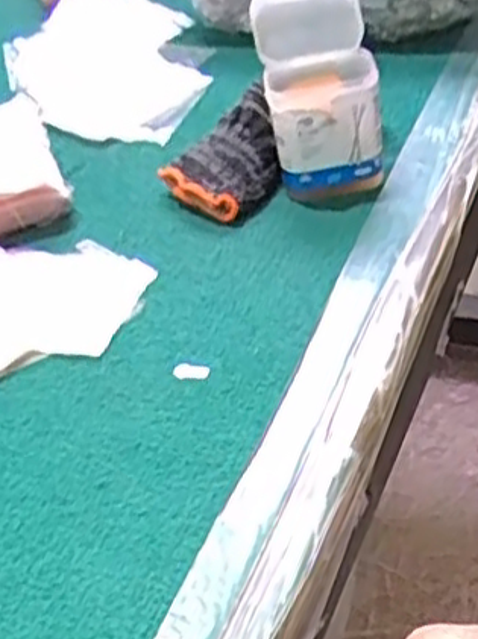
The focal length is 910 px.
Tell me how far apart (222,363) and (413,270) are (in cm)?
12.0

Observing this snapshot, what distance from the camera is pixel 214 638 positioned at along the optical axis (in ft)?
1.15

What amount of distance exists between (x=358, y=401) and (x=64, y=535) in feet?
0.49

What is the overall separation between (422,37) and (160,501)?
1.539 ft

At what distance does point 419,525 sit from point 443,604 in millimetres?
125

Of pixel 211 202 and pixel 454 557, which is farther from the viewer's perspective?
pixel 454 557

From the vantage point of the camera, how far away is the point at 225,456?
0.43m

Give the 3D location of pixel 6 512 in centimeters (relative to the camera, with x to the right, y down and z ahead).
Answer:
(-10.6, 8.9, 42.2)

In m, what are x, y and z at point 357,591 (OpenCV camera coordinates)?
(0.136, 0.314, 1.013)

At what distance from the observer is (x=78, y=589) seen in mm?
381

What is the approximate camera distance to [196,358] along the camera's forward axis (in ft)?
1.59

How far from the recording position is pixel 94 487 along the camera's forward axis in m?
0.42

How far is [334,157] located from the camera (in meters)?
0.57

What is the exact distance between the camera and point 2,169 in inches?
24.45

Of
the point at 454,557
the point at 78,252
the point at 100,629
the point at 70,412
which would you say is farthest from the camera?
the point at 454,557

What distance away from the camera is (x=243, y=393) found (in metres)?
0.46

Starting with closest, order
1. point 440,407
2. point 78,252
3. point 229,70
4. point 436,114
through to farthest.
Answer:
point 78,252
point 436,114
point 229,70
point 440,407

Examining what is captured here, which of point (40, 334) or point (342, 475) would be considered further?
point (40, 334)

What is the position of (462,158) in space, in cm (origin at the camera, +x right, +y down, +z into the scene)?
(14.4, -10.1, 59.6)

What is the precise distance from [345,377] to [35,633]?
0.617 ft

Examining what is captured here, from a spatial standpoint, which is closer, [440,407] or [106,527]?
[106,527]

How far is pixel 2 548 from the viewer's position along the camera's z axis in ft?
1.33

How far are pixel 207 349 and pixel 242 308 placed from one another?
0.04 m
